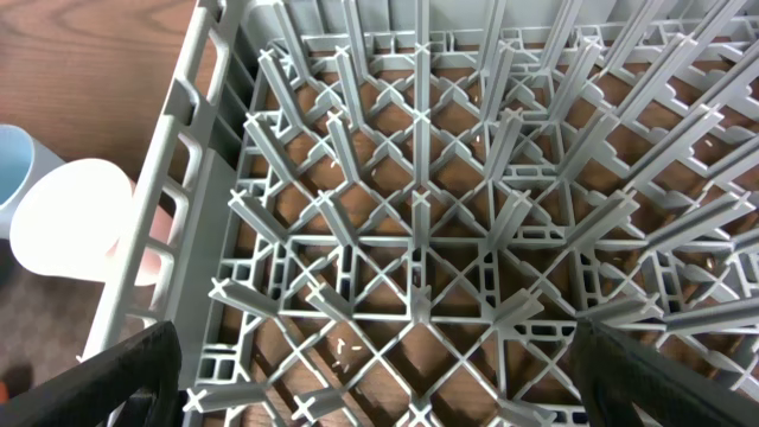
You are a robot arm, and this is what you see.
The approach-axis offset between the TCP and the light-blue cup at [21, 148] is 7.7 in.
The lateral shift required before the jaws line up with the light-blue cup at [21, 148] is 10.1 in left.
